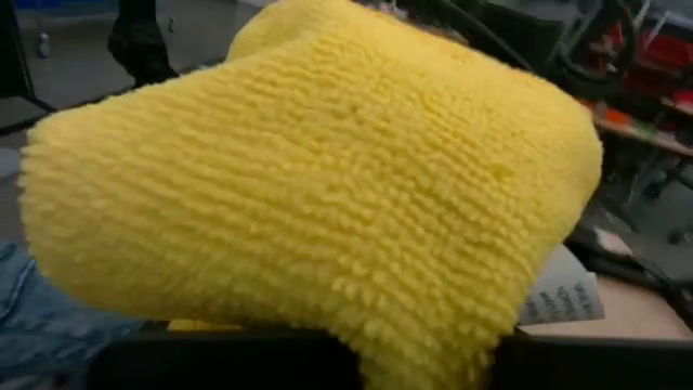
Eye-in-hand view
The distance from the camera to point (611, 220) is 281 cm.
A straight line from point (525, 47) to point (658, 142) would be 311 cm long.
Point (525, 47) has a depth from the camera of 22 cm.
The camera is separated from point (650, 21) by 320 cm.
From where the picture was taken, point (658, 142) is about 250 cm away.
